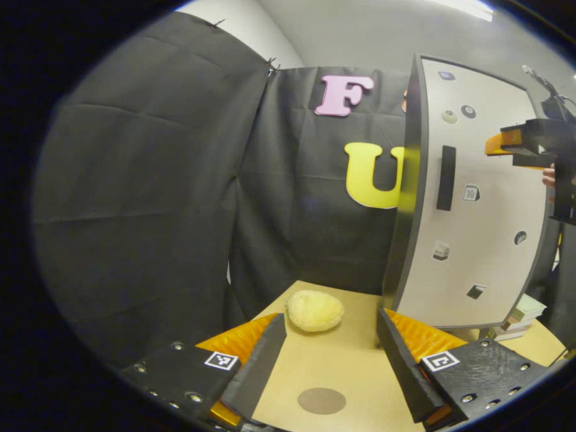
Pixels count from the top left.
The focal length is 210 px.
Would the spot at (333, 95) be farther from the viewpoint than the spot at (208, 78)?
(A) No (B) Yes
(B) Yes

Would the spot at (183, 109) be farther from the viewpoint than the spot at (307, 122)?
(A) Yes (B) No
(B) No

Would the spot at (500, 207) be farther from the viewpoint than the spot at (352, 94)?
(A) No (B) Yes
(A) No

What depth does the camera see the spot at (181, 101) at?
(A) 65.6 cm (B) 30.9 cm
(A) 65.6 cm

Tell me how far it is between the spot at (181, 101) and the spot at (307, 122).
(A) 66.9 cm (B) 38.6 cm
(A) 66.9 cm

